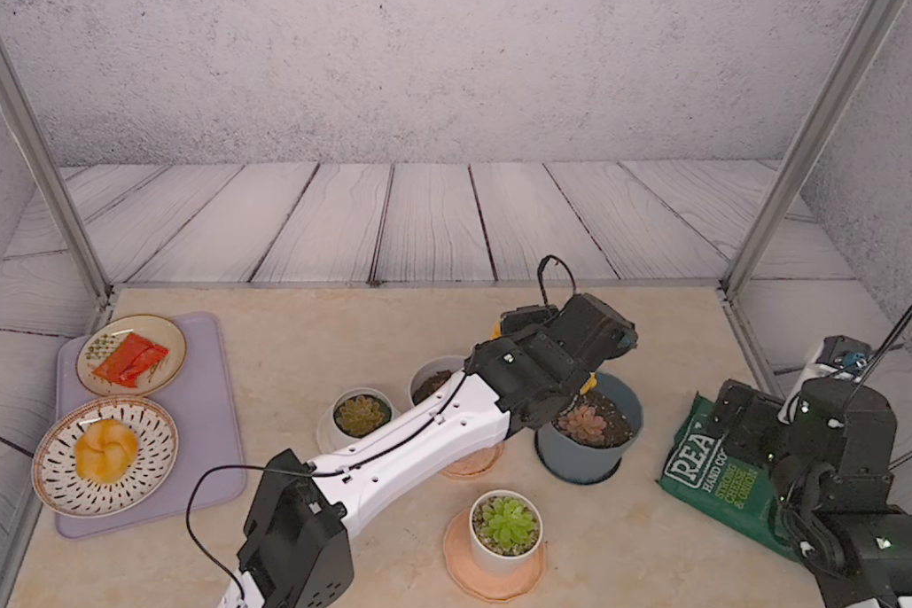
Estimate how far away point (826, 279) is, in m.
1.026
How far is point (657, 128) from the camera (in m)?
1.030
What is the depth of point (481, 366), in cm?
61.4
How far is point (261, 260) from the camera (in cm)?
123.0
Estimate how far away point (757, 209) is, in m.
1.143
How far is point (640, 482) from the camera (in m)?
0.963
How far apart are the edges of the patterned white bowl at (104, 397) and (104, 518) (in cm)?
18.9
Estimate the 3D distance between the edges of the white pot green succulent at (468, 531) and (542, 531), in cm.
9.3
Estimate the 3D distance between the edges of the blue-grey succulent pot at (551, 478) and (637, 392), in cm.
16.9
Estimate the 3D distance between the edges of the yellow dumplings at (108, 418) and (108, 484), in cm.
9.7
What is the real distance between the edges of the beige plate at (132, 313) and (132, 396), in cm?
15.1
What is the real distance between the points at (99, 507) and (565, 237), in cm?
87.0
